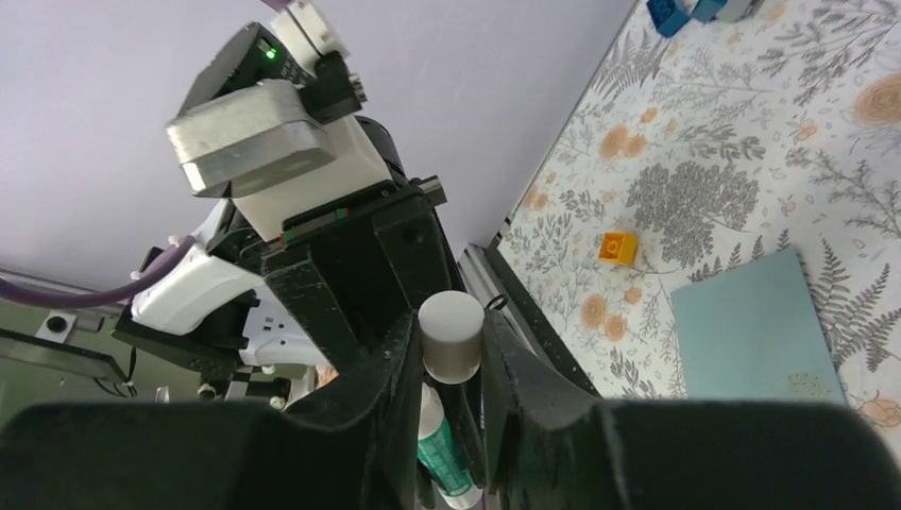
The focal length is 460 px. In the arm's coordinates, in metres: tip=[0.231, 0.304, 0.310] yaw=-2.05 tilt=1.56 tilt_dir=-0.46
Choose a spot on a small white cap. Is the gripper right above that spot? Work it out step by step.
Small white cap: pixel (452, 313)
Spot straight below the gripper: (894, 452)
Gap right in the picture ≈ 0.012 m (measured in the arm's xy plane; from this camera angle, the point appears left of the landing spot)
Gap up in the picture ≈ -0.007 m (measured in the arm's xy plane; from this camera angle, the point appears above the landing spot)
Picture right, in the arm's axes = (cos(yaw), sin(yaw)) = (cos(-2.05), sin(-2.05)) = (-0.461, -0.887)
Picture up, in the arm's axes = (-sin(yaw), cos(yaw)) = (0.887, -0.461)
Move = gap right · picture right + gap up · picture up = 0.012 · (-0.461, -0.887) + (-0.007) · (0.887, -0.461) = (-0.012, -0.007) m
New position = tip + move = (0.231, 0.304) + (-0.012, -0.007) = (0.219, 0.297) m
Length of the move = √((-0.012)² + (-0.007)²) = 0.014 m
Lined up (within 0.02 m)? 0.014 < 0.02, so yes
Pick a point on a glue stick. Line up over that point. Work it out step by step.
Glue stick: pixel (436, 452)
Spot straight below the gripper: (894, 452)
Gap right in the picture ≈ -0.059 m
Gap up in the picture ≈ -0.025 m
Picture right, in the arm's axes = (cos(yaw), sin(yaw)) = (cos(-2.05), sin(-2.05)) = (-0.461, -0.887)
Picture up, in the arm's axes = (-sin(yaw), cos(yaw)) = (0.887, -0.461)
Move = gap right · picture right + gap up · picture up = -0.059 · (-0.461, -0.887) + (-0.025) · (0.887, -0.461) = (0.005, 0.064) m
New position = tip + move = (0.231, 0.304) + (0.005, 0.064) = (0.236, 0.368) m
Length of the move = √(0.005² + 0.064²) = 0.064 m
Lined up before the move (within 0.02 m)? 0.064 ≥ 0.02, so no
